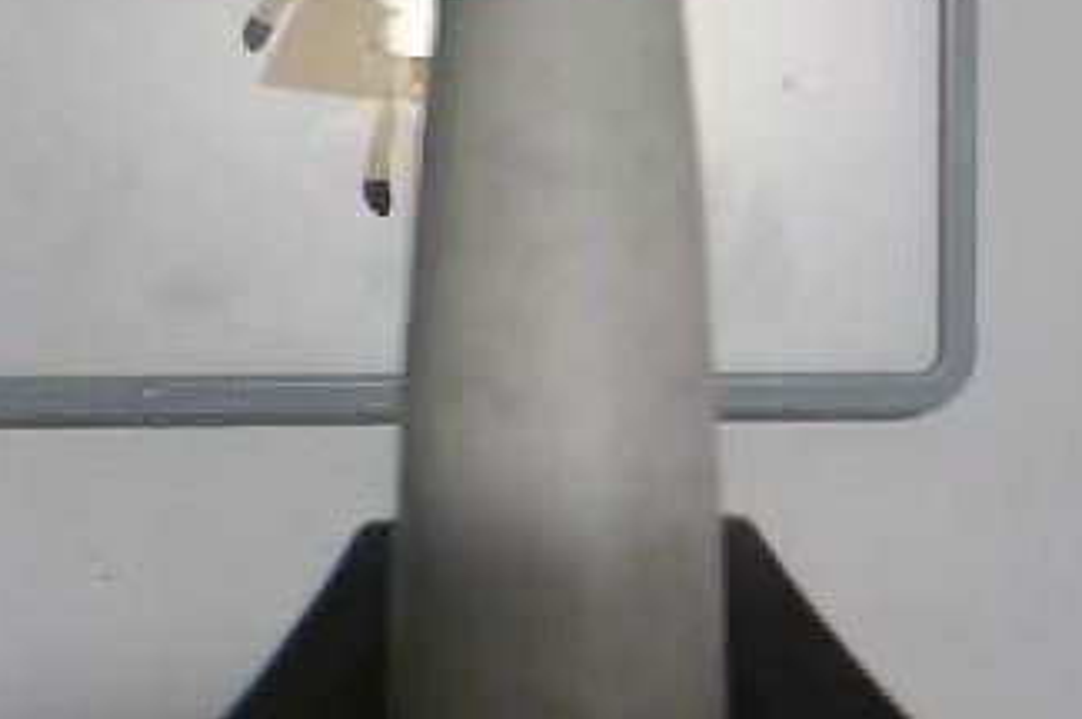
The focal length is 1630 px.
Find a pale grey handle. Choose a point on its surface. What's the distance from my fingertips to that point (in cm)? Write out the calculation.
Where the fingertips would meet: at (560, 657), depth ≈ 12.1 cm
Pale grey handle: at (557, 627), depth ≈ 8.5 cm
Forward = object depth - fingertip depth = 8.5 - 12.1 = -3.6 cm
Right of the fingertips ≈ 0.0 cm
Down from the fingertips ≈ -0.9 cm
Distance = √(forward² + right² + down²) = √((-3.6)² + 0.0² + (-0.9)²) = 3.7 cm
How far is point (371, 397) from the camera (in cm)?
31.1
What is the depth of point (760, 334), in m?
0.315
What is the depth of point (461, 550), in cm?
8.7
